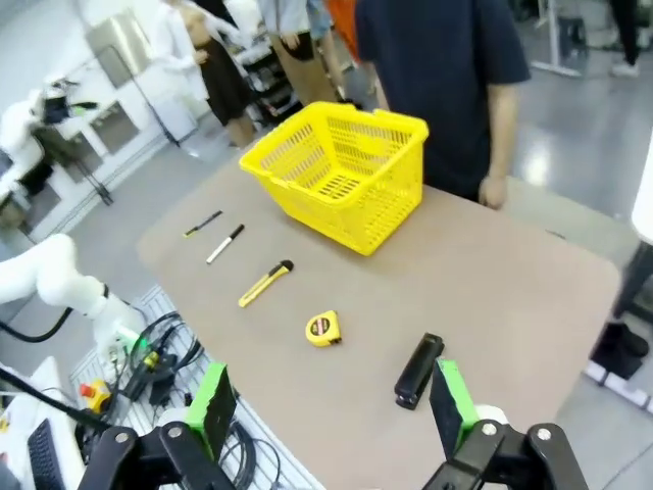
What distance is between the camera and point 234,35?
2428mm

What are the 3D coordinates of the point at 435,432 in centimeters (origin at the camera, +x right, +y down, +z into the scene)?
(15.8, 26.1, 48.5)

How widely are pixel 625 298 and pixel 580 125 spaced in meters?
1.538

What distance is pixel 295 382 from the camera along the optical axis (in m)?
0.619

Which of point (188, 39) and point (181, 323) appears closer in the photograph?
point (181, 323)

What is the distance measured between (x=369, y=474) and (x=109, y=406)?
30.78 inches

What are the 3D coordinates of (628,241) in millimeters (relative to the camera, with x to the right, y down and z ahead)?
(1565, -67, 1473)

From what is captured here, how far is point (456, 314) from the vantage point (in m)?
0.596

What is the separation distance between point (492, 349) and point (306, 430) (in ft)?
1.064

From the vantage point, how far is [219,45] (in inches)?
84.37

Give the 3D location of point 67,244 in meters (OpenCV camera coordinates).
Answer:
(-0.694, -0.026, 0.823)

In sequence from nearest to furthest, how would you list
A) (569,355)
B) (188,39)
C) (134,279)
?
1. (569,355)
2. (188,39)
3. (134,279)

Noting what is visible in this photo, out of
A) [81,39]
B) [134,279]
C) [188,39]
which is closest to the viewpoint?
[188,39]

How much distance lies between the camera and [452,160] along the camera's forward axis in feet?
2.971

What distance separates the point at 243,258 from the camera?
87.6cm

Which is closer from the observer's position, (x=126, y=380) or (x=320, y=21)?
(x=126, y=380)

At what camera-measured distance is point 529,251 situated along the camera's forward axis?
617 mm

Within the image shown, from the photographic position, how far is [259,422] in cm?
74.4

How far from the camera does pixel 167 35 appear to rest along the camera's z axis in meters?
1.948

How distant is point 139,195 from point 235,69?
1861mm

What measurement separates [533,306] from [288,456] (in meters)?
0.544

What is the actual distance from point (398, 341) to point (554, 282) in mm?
296

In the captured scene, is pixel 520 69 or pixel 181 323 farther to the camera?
pixel 181 323
